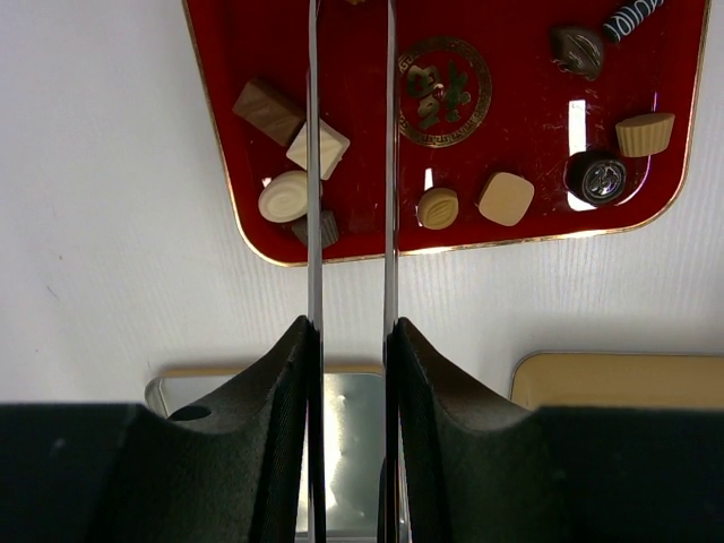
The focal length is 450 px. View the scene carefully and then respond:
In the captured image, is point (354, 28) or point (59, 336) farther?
point (59, 336)

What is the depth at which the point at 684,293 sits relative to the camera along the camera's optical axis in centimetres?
26.8

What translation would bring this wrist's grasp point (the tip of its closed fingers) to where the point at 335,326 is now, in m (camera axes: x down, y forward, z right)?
(0.017, 0.147, -0.015)

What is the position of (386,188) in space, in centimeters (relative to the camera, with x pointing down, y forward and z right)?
(-4.9, 25.4, 1.3)

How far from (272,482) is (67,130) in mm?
276

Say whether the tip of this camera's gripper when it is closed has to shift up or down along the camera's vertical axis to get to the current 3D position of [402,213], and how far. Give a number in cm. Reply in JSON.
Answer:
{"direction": "up", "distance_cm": 5.4}

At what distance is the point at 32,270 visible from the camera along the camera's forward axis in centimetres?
29.8

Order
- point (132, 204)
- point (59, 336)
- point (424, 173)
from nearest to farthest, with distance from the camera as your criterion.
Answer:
point (424, 173), point (132, 204), point (59, 336)

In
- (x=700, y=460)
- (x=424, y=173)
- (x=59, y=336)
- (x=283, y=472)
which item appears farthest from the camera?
(x=59, y=336)

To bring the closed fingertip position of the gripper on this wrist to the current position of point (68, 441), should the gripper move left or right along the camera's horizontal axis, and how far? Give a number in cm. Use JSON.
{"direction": "left", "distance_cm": 1.8}

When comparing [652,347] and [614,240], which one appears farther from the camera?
[652,347]

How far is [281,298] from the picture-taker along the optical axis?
0.291 m

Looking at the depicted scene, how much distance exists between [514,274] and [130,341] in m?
0.266

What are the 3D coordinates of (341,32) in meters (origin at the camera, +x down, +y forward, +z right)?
(-0.124, 0.226, -0.011)

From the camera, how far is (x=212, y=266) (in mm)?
286

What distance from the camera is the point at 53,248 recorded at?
0.951 feet

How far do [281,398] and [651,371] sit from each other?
27.1 cm

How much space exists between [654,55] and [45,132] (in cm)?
33.6

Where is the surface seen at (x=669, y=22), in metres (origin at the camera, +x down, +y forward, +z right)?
(-0.121, 0.212, 0.147)

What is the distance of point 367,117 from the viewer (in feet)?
0.795

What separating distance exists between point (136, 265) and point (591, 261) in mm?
287

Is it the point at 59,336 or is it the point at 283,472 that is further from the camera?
the point at 59,336

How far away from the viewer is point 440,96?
23.5 centimetres

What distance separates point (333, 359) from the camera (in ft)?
1.007

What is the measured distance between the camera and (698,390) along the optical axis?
0.252 meters

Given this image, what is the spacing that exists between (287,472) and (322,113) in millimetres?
205

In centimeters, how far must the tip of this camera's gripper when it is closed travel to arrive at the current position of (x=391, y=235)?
11.8
